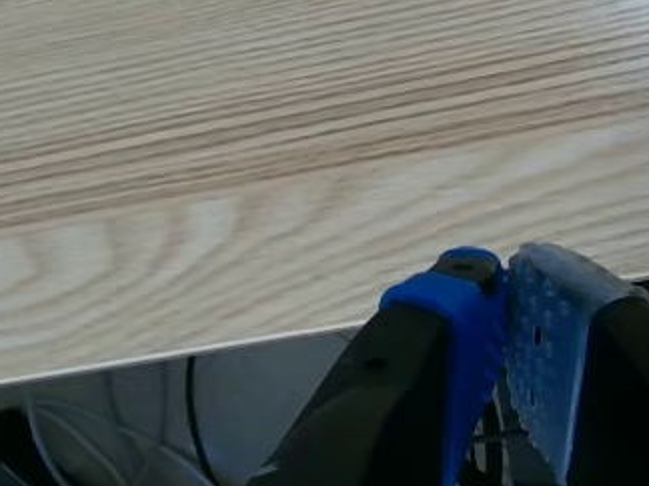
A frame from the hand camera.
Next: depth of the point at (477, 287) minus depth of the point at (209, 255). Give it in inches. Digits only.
-3.0
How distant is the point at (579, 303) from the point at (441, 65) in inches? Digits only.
3.6
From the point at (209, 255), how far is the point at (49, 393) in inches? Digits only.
33.9
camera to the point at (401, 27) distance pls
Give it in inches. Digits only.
7.1
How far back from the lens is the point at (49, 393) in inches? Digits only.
38.5
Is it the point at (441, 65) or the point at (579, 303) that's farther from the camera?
point at (441, 65)
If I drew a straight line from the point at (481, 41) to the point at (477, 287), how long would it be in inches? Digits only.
3.3
